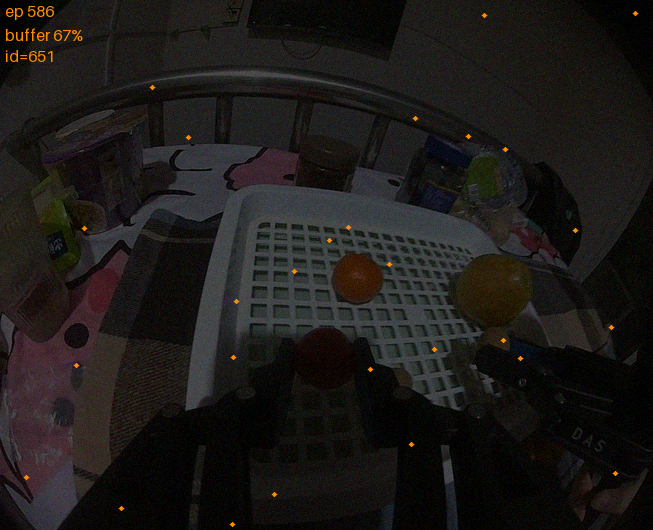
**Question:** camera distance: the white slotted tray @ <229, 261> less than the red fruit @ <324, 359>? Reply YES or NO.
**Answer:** NO

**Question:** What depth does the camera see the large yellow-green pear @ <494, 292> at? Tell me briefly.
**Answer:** About 16.8 cm from the camera.

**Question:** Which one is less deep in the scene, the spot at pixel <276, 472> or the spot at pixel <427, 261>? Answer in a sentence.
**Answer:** The spot at pixel <276, 472> is closer.

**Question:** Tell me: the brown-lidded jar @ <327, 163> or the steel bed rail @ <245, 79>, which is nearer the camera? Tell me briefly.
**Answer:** The brown-lidded jar, by the look of it.

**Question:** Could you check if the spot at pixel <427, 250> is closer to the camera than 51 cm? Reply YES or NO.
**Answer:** YES

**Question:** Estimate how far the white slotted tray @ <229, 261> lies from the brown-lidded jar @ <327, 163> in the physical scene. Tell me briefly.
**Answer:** Approximately 16.6 cm.

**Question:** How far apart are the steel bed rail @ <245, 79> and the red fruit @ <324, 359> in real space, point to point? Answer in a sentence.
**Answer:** It comes to 42.7 cm.

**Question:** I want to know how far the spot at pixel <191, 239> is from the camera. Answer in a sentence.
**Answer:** I'd say 20.8 cm.

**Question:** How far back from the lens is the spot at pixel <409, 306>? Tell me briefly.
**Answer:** Depth: 20.2 cm.

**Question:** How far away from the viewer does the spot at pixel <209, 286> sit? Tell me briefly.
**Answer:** Close to 14.3 cm.

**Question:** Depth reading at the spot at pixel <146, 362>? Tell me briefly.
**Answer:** Approximately 12.5 cm.

